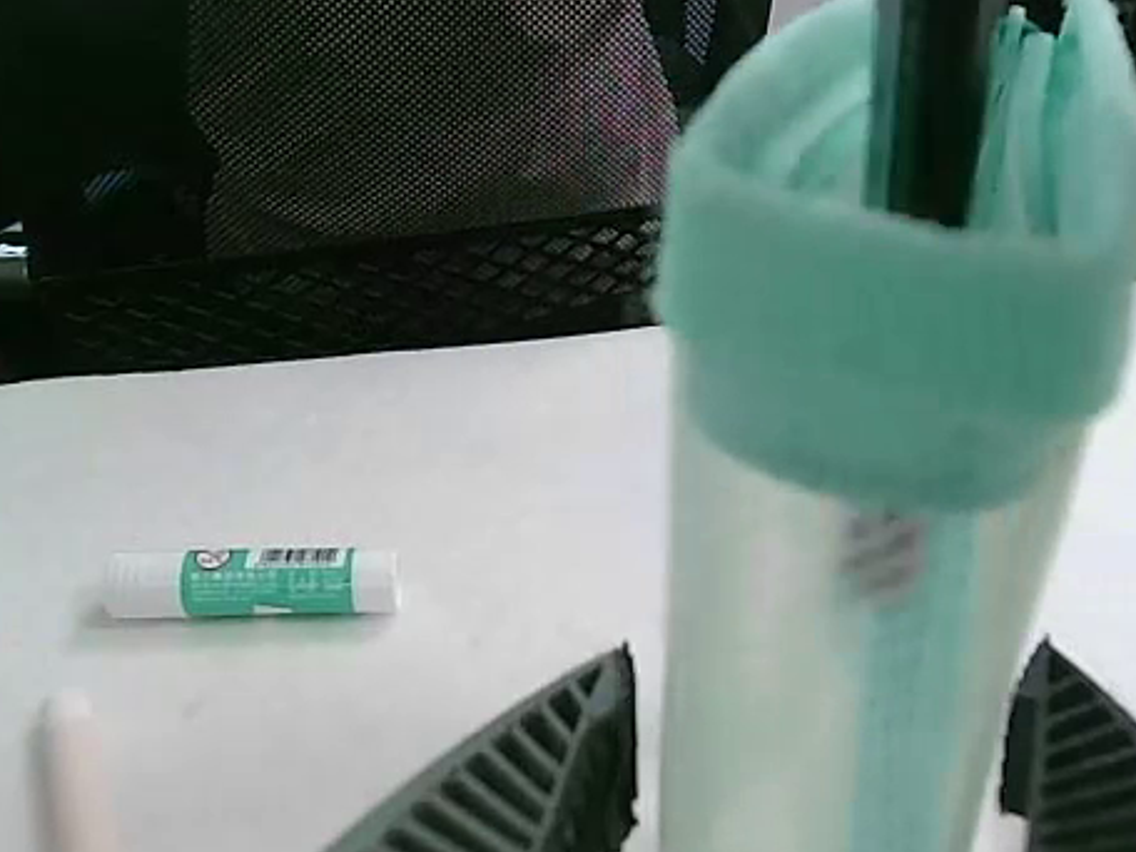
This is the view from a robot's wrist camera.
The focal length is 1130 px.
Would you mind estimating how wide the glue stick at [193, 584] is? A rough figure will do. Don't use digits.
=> Two centimetres.
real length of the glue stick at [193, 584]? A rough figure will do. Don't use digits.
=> Eight centimetres.
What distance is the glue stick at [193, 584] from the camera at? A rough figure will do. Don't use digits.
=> Thirty-three centimetres.
